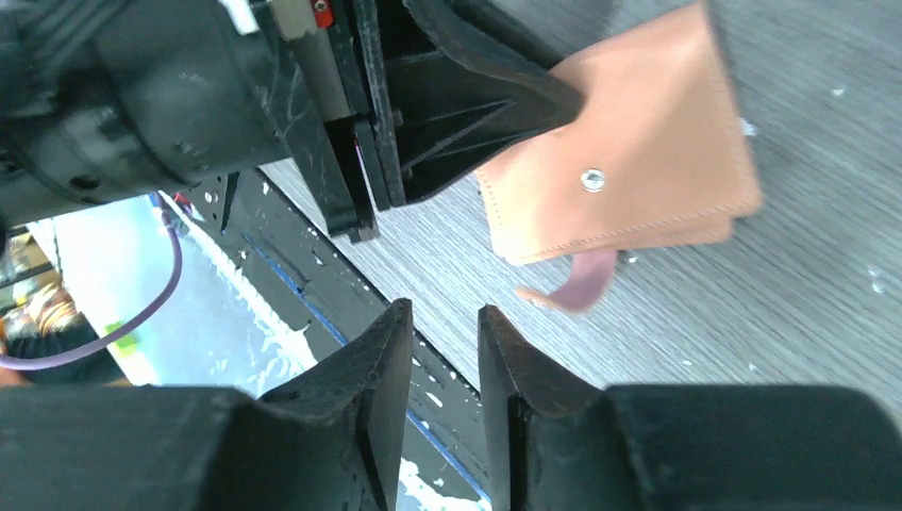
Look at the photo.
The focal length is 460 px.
the wallet at <634, 180> distance from viewpoint - 174 mm
hand lateral shift for the wallet at <634, 180> - 71 mm to the right
